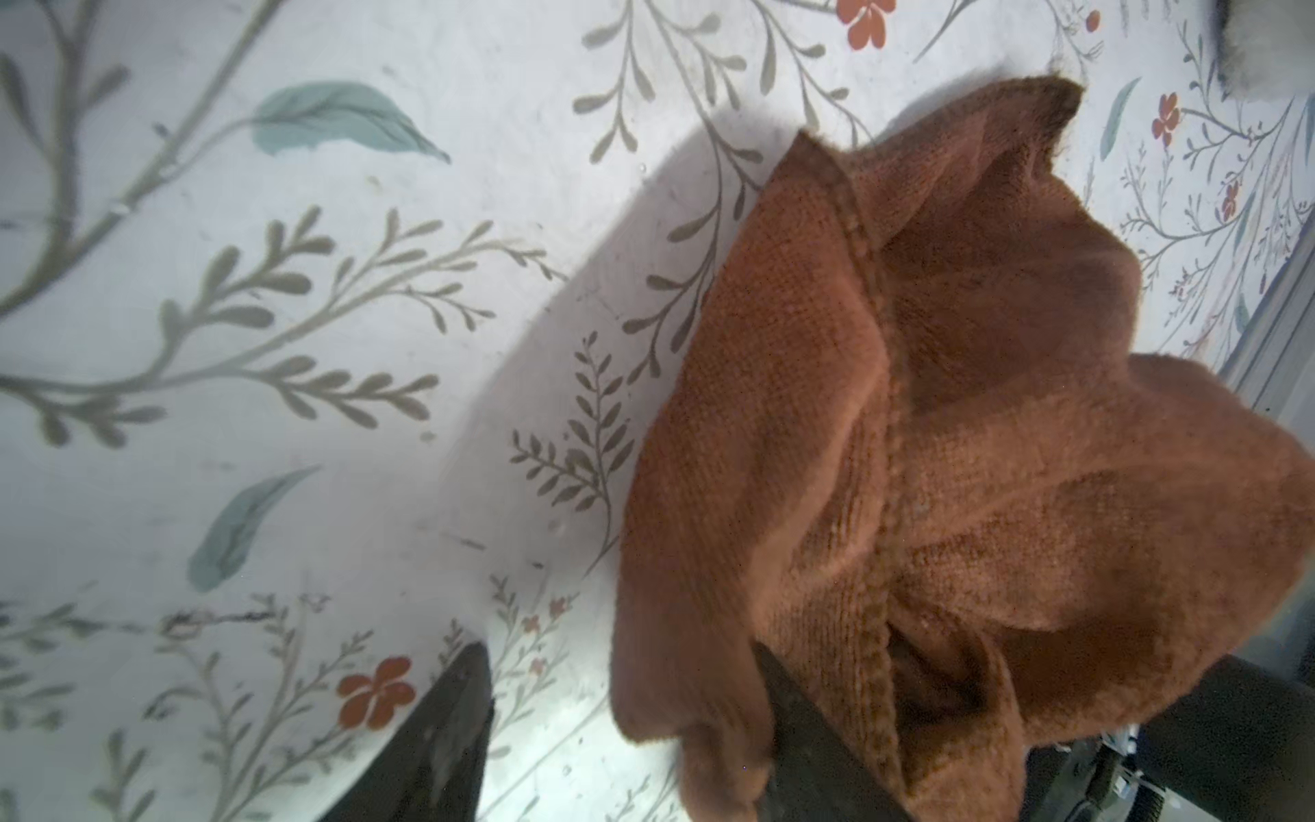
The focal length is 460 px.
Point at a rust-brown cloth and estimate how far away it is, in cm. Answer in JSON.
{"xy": [993, 515], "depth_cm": 10.5}
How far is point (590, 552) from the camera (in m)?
0.10
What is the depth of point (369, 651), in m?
0.09
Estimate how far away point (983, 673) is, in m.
0.11
